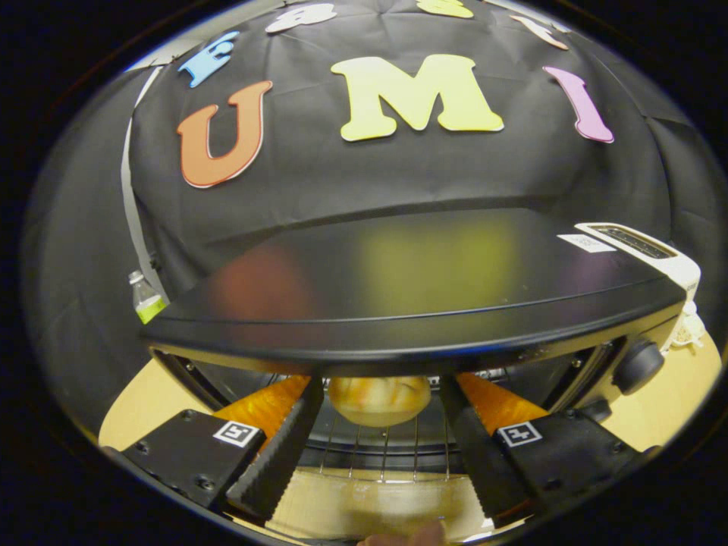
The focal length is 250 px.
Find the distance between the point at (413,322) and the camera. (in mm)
80

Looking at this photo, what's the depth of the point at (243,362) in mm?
84

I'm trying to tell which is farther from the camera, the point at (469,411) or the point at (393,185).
point at (393,185)

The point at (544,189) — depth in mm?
396

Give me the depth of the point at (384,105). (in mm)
396

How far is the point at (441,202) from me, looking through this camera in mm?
438

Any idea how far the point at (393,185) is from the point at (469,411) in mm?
443

